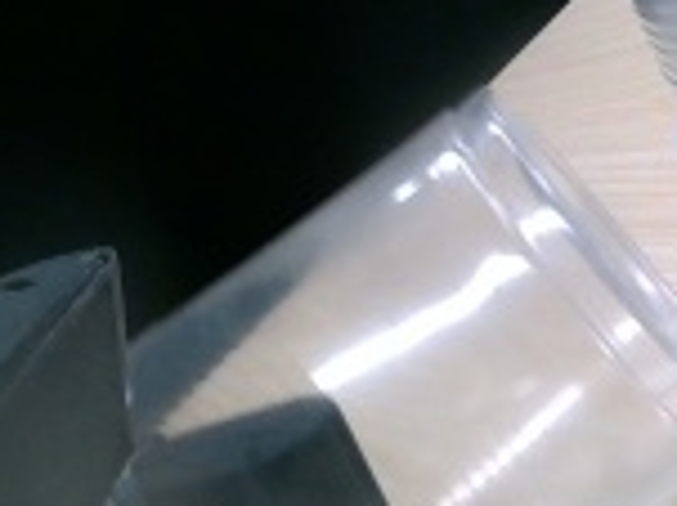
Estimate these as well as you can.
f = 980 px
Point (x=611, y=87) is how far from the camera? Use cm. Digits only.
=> 50.4
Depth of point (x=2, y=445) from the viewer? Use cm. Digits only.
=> 7.5
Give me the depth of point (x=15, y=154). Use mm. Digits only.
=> 1250
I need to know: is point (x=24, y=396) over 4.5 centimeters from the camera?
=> Yes
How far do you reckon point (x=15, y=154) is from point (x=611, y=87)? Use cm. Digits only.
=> 92.4
